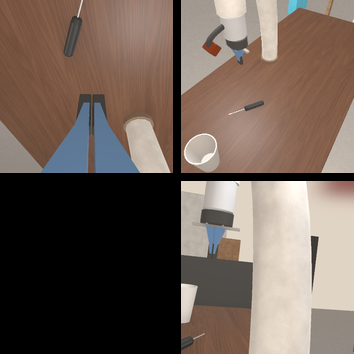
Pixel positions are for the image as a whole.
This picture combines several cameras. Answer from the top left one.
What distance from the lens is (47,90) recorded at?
0.374 m

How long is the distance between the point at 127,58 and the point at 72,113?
0.229 meters

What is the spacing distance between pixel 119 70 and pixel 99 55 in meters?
0.061

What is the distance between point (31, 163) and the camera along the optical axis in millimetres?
2198

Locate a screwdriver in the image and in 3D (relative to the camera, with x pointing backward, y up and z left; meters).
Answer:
(73,34), at (-0.262, 0.100, 0.025)

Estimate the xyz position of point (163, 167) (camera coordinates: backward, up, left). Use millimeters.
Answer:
(-272, -165, -156)

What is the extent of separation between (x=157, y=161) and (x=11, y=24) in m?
0.414

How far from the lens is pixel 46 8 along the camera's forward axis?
259 millimetres

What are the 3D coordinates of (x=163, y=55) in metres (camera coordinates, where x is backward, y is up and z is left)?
(-0.295, 0.068, -0.170)

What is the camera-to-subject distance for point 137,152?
315mm

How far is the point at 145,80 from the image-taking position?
335mm

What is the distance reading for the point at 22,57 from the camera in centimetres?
32.1

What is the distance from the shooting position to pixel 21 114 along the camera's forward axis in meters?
0.437

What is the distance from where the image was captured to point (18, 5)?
10.20 inches

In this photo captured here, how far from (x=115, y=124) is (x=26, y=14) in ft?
1.239
